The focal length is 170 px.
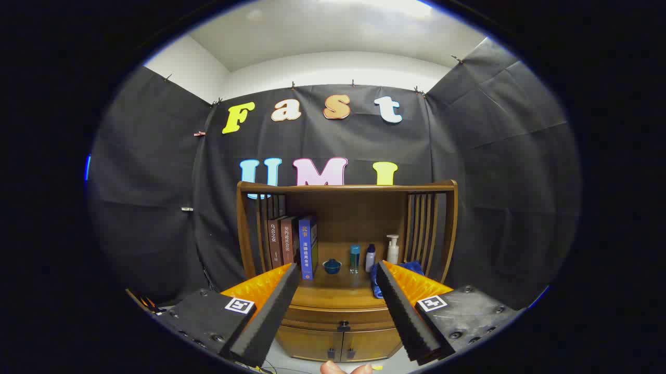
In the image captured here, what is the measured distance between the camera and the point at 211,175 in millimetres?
1025

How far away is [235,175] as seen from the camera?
1.049 metres

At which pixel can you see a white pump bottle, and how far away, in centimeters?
(393, 249), 59.6 centimeters

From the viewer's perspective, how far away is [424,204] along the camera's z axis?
0.540 metres

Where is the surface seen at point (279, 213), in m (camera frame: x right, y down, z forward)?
(-0.224, 0.089, 0.638)

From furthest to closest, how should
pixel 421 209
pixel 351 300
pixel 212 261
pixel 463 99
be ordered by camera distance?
pixel 212 261
pixel 463 99
pixel 421 209
pixel 351 300

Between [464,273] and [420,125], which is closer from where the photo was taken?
[464,273]

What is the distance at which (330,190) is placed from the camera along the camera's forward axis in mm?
373

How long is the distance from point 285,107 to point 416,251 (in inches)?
52.12

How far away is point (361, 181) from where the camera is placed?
1.034m

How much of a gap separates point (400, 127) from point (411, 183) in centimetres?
45.6

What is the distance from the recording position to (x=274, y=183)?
1.049 meters

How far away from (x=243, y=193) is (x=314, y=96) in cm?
110.0

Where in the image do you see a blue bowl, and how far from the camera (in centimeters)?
(332,266), 58.8 centimeters

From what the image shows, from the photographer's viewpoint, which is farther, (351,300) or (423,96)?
(423,96)

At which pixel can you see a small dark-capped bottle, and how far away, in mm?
(370, 257), 602 mm

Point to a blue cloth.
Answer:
[377,283]

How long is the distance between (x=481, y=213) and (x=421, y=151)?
609mm

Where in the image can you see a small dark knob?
(343, 326)

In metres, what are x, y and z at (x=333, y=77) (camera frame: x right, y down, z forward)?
(-0.026, -1.130, 1.118)

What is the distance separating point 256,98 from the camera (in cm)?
110.0

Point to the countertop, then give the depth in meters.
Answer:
(338, 296), 0.437 meters

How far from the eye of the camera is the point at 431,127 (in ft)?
3.410
